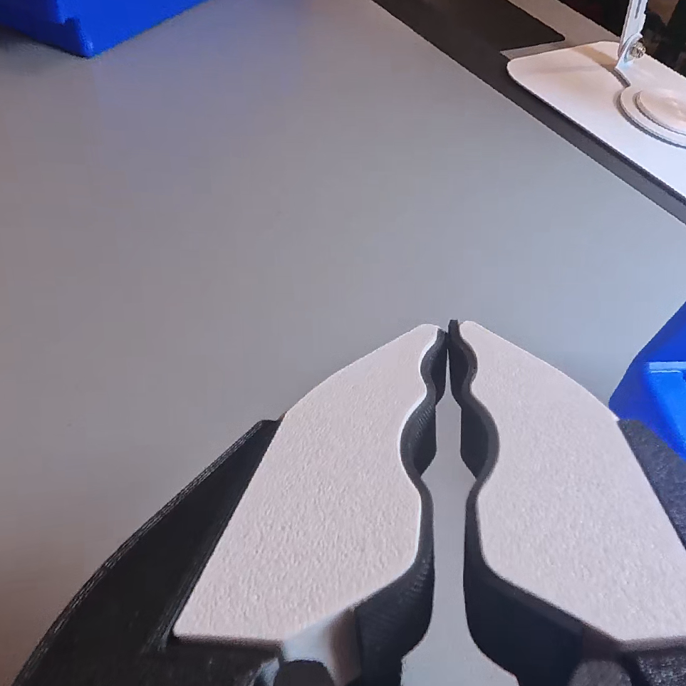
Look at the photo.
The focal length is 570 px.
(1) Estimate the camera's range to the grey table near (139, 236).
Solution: around 27.1 cm
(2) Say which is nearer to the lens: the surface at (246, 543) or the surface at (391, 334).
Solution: the surface at (246, 543)
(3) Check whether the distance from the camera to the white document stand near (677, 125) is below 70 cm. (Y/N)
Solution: Y
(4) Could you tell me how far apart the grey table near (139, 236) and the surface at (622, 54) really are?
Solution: around 38.7 cm
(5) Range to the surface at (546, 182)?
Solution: around 33.0 cm
